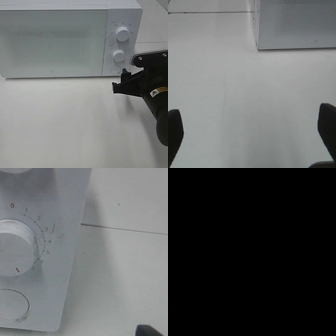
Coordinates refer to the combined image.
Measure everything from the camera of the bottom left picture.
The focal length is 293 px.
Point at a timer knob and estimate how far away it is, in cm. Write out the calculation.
Position in the image: (10, 247)
Edge pixels: (6, 219), (10, 277)
Span in pixels = √((10 − 6)² + (277 − 219)²) = 58 px
True span ≈ 4.0 cm
Depth = focal length × true span ÷ span in pixels = 293 × 4.0 ÷ 58 = 20.2 cm
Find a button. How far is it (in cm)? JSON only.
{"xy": [7, 304], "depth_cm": 24.7}
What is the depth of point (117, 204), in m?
0.571
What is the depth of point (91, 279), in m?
0.369
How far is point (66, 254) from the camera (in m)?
0.216
